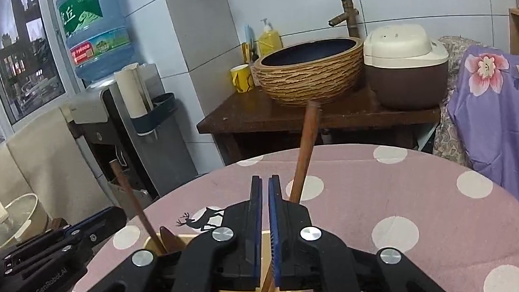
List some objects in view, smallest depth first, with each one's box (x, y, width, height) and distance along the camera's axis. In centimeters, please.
brown and white rice cooker: [364, 24, 85, 86]; 52.2 cm
woven basin: [253, 37, 110, 69]; 68.9 cm
paper towel roll: [114, 63, 35, 55]; 73.5 cm
yellow soap bottle: [258, 18, 25, 39]; 107.0 cm
yellow mug: [230, 64, 24, 29]; 108.0 cm

